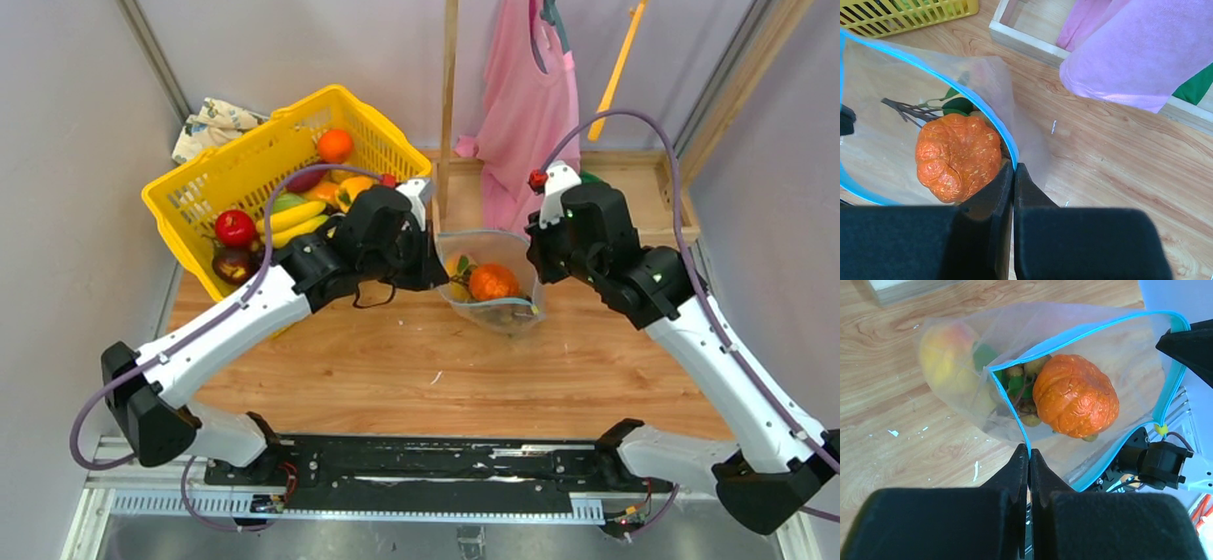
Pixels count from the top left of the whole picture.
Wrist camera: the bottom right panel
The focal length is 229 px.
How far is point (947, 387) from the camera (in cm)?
33.4
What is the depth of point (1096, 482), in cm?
49.8
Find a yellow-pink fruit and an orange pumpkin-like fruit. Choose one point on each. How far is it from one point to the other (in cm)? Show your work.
Yellow-pink fruit: at (945, 350), depth ≈ 33.9 cm
Orange pumpkin-like fruit: at (1074, 395), depth ≈ 17.7 cm
Difference in the image plane ≈ 18.3 cm
Depth difference = 33.9 − 17.7 = 16.2 cm
Total distance = √(difference in the image plane² + depth difference²) = √(18.3² + 16.2²) = 24.4 cm
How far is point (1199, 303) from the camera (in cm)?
52.7
